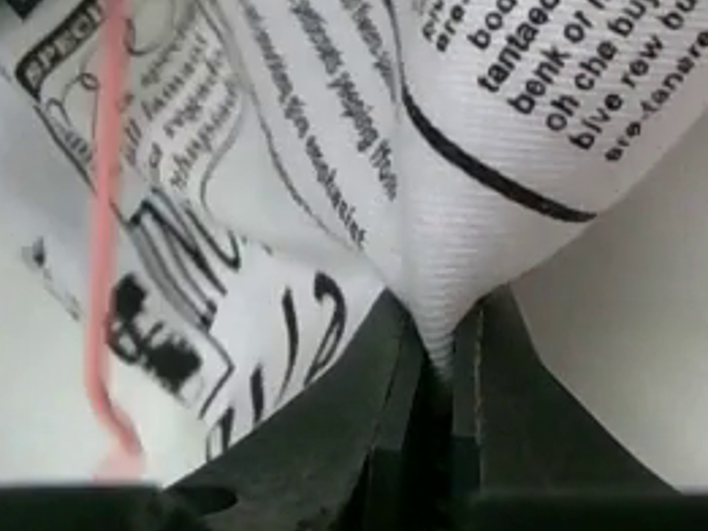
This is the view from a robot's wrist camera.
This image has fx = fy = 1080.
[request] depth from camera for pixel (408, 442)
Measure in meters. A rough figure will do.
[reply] Around 0.09 meters.
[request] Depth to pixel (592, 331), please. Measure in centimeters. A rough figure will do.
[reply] That's 22 centimeters.
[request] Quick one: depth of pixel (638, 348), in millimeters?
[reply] Pixel (638, 348) sits about 219 millimeters away.
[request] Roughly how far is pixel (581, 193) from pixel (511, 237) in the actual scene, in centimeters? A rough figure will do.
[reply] The distance is about 1 centimeter.
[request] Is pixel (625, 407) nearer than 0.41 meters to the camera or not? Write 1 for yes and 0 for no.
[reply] 1
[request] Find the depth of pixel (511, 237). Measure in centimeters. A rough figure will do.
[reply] The depth is 12 centimeters.
